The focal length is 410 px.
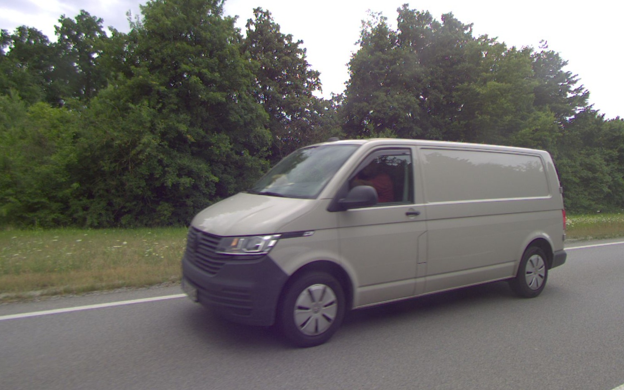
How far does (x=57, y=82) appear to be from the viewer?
59.7 meters

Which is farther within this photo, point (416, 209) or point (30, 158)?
point (30, 158)

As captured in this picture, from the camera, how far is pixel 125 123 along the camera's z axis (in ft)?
49.8

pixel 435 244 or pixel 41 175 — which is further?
pixel 41 175

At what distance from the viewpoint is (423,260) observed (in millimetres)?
4483

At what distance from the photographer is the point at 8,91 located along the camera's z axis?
162 ft

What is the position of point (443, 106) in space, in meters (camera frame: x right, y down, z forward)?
(8.56, -5.53, 26.63)

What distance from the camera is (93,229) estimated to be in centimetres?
1407

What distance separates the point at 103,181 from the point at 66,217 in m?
1.87

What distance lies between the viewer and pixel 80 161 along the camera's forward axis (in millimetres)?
15496

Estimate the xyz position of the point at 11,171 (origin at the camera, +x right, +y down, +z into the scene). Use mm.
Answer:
(-10816, -820, 14661)

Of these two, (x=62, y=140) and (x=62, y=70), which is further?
(x=62, y=70)

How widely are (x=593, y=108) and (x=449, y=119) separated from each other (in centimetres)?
1525

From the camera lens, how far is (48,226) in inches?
579

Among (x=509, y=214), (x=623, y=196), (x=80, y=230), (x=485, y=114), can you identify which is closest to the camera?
(x=509, y=214)

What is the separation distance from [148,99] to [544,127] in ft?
79.7

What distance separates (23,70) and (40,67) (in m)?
11.5

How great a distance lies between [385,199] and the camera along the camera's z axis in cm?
442

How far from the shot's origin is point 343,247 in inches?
166

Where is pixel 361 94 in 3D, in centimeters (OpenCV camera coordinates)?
(371, -719, 3031)

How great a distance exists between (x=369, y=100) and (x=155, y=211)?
1817 centimetres

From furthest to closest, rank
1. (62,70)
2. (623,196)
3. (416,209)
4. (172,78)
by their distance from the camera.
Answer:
(62,70), (623,196), (172,78), (416,209)

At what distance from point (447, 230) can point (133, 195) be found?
1439 cm
